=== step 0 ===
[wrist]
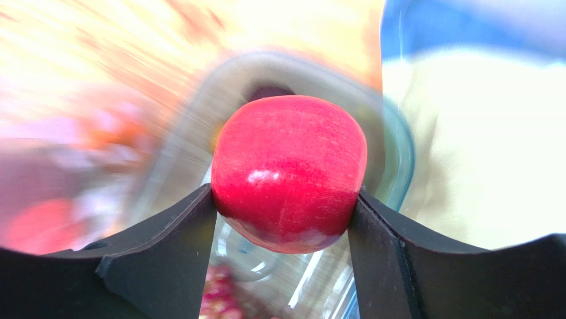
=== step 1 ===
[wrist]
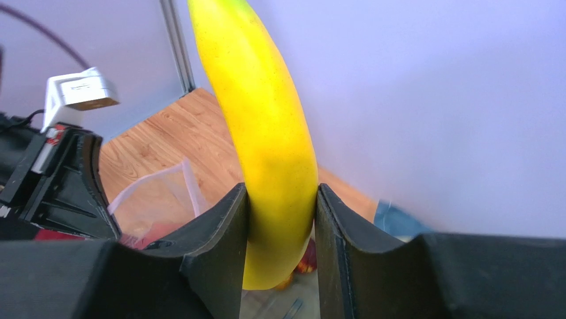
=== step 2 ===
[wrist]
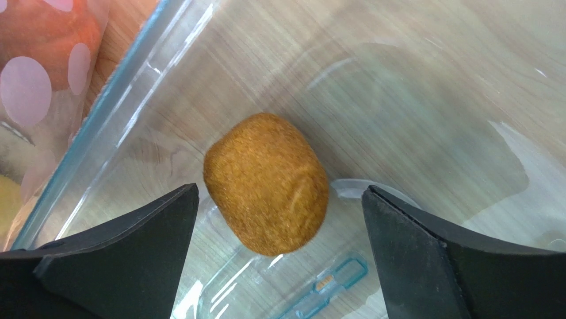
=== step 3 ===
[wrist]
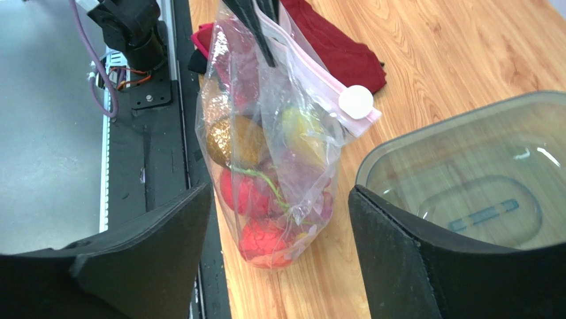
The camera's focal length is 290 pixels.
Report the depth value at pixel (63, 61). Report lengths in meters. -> 0.540
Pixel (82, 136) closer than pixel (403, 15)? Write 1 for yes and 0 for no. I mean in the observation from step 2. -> 0
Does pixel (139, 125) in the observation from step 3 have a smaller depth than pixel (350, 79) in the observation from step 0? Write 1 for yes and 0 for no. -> 0
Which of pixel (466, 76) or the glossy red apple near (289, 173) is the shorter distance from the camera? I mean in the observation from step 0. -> glossy red apple near (289, 173)
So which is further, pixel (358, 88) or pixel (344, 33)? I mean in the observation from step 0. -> pixel (344, 33)
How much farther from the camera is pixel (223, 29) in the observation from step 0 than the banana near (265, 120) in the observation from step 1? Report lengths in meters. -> 0.300
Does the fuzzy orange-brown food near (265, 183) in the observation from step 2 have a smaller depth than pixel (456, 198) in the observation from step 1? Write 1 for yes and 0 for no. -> 1
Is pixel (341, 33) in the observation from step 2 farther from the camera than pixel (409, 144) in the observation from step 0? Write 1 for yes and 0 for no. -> 0
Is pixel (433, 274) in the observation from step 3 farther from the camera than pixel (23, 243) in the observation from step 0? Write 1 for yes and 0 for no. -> 0
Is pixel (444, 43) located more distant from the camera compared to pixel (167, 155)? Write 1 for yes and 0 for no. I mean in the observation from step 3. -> 1
